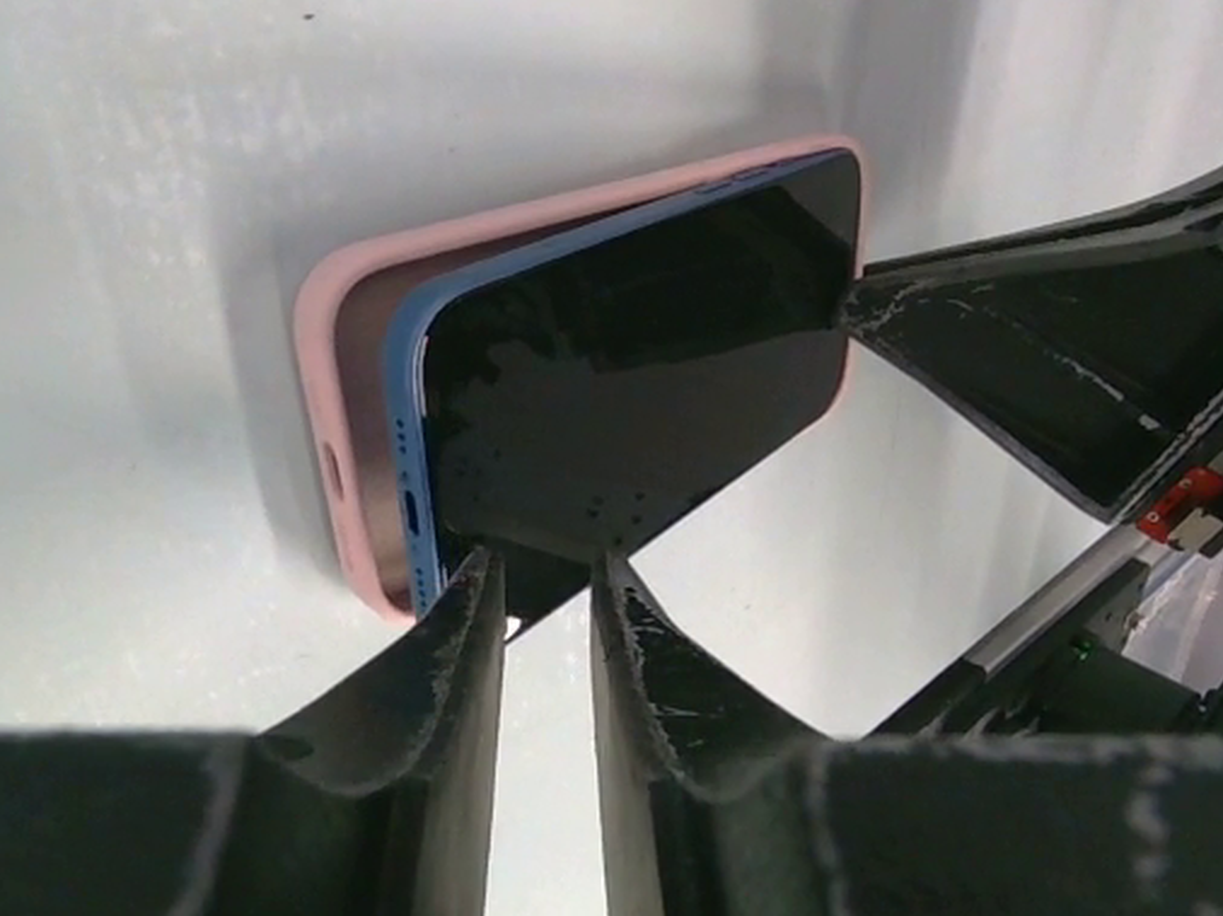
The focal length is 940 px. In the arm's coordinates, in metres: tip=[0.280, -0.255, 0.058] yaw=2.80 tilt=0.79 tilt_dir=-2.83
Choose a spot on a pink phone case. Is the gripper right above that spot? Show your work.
Pink phone case: at (349, 296)
Where the gripper would land: (446, 494)
Offset right in the picture ≈ -0.010 m
Offset up in the picture ≈ 0.036 m
Picture right, in the arm's axes = (cos(yaw), sin(yaw)) = (cos(2.80), sin(2.80)) = (-0.942, 0.335)
Picture up, in the arm's axes = (-sin(yaw), cos(yaw)) = (-0.335, -0.942)
Move = offset right * picture right + offset up * picture up = -0.010 * (-0.942, 0.335) + 0.036 * (-0.335, -0.942) = (-0.003, -0.037) m
New position = tip + move = (0.280, -0.255) + (-0.003, -0.037) = (0.277, -0.292) m
Length of the move = sqrt((-0.003)^2 + (-0.037)^2) = 0.037 m
Lined up (within 0.02 m)? 0.037 >= 0.02, so no
